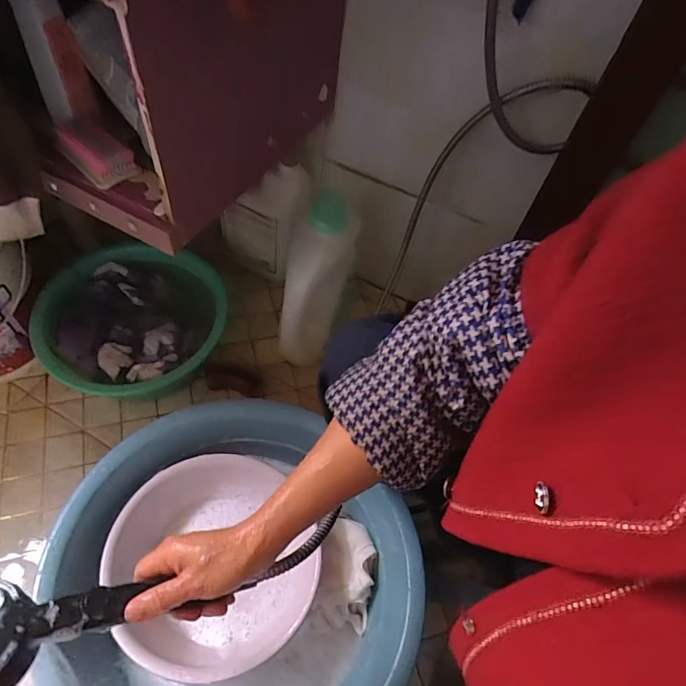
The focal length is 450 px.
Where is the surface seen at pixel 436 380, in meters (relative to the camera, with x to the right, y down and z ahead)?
(0.066, 0.030, 0.339)

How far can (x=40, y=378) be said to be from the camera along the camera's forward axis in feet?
2.911

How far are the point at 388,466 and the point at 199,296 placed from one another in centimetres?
71.1

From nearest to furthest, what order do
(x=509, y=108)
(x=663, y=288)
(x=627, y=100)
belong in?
(x=663, y=288) < (x=627, y=100) < (x=509, y=108)

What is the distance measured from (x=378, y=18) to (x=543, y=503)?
775mm

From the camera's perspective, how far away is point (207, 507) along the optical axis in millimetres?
718

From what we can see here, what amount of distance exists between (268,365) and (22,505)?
1.742 ft

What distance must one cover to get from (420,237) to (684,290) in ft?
2.453

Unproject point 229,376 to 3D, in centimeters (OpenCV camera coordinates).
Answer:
(-23.5, 7.2, 89.3)

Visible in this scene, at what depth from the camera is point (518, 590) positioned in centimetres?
24.4

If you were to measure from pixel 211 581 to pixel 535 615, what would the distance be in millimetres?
238

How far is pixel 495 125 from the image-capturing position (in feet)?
2.338

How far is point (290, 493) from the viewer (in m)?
0.365

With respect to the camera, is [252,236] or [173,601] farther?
[252,236]

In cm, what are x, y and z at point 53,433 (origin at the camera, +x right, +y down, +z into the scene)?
(-57.5, 18.1, 83.3)

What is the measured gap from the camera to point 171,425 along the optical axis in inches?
26.08

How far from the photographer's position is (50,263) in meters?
1.014

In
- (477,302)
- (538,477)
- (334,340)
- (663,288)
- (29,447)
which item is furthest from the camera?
(29,447)

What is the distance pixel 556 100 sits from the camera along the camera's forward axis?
2.136 ft

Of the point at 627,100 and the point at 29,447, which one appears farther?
the point at 29,447

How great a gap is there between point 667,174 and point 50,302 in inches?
37.51

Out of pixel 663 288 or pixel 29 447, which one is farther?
pixel 29 447

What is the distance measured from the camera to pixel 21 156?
581 mm
